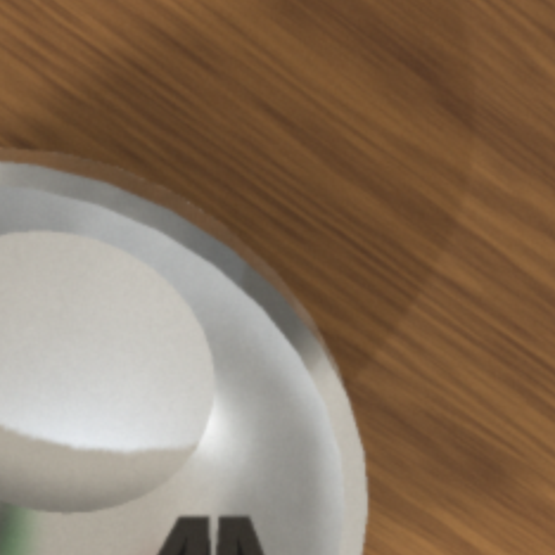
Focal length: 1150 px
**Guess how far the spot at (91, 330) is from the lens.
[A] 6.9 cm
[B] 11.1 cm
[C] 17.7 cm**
C

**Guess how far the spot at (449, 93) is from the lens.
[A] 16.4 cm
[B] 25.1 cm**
A

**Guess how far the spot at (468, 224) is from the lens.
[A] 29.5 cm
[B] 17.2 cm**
B

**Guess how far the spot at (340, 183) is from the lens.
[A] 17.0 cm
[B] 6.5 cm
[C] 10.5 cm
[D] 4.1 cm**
A

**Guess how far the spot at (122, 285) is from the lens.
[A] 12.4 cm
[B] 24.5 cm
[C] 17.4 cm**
C

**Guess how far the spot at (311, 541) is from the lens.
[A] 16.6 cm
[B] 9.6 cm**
A

